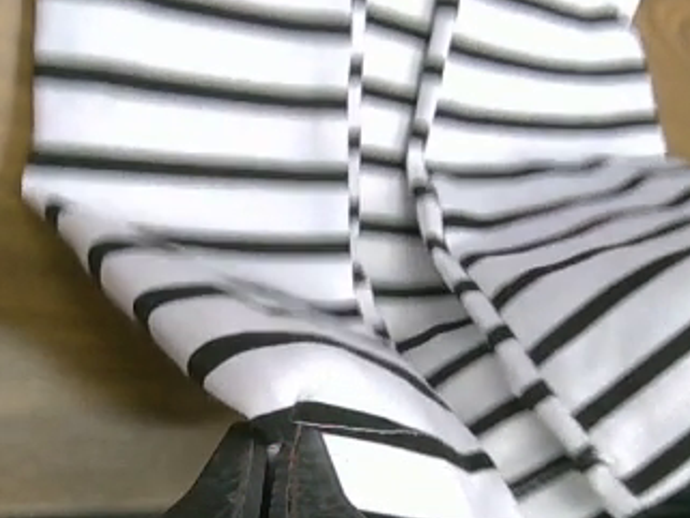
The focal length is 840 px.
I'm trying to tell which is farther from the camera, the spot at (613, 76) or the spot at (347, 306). spot at (613, 76)
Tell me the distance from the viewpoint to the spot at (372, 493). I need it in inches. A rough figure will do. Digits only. 6
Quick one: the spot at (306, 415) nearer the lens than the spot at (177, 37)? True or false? True.
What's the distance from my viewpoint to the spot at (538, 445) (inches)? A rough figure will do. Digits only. 8
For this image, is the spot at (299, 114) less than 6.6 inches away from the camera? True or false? False.
